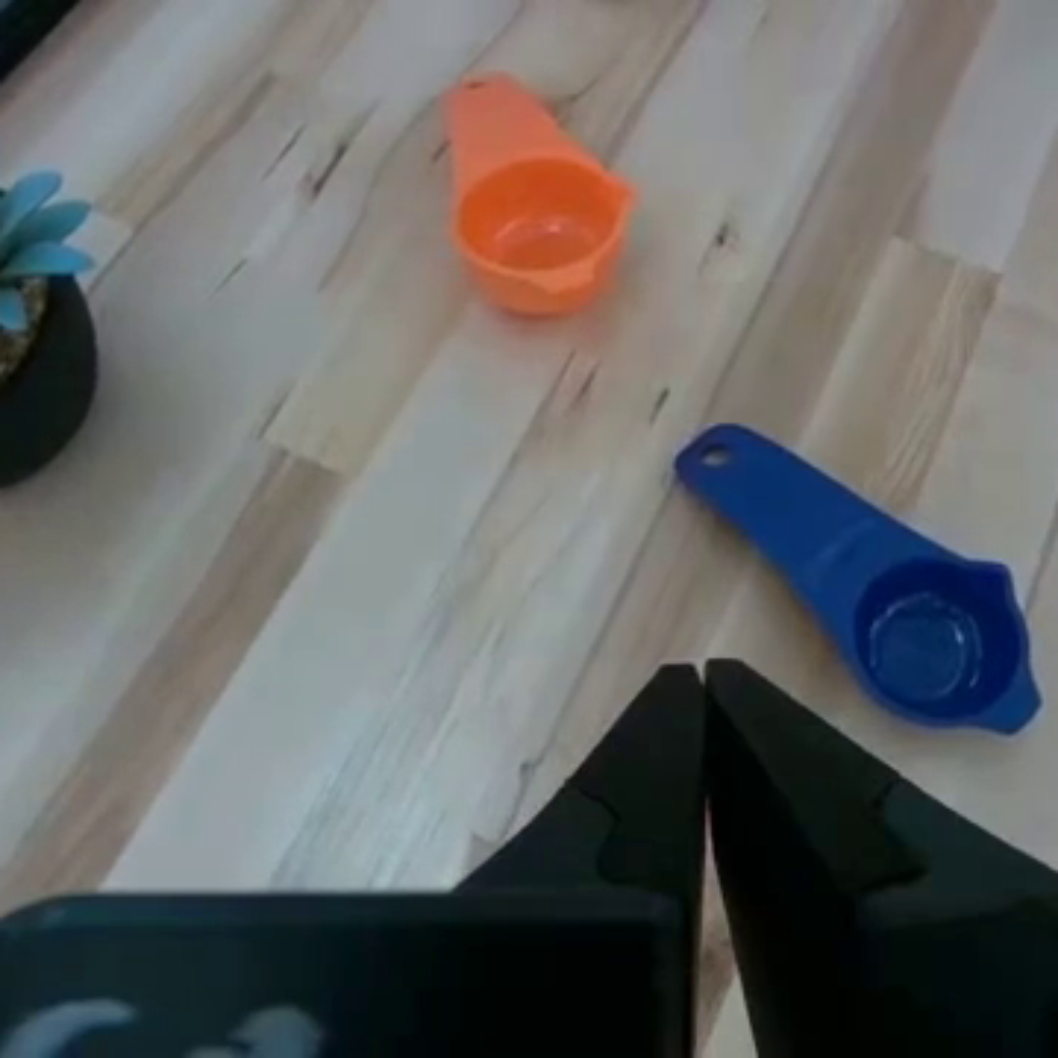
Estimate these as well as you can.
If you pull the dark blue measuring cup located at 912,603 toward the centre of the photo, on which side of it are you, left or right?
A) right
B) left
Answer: B
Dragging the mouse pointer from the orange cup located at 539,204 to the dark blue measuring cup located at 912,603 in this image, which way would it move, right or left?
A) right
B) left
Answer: A
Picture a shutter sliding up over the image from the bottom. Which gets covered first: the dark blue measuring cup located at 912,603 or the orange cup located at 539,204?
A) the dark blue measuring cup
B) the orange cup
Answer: A
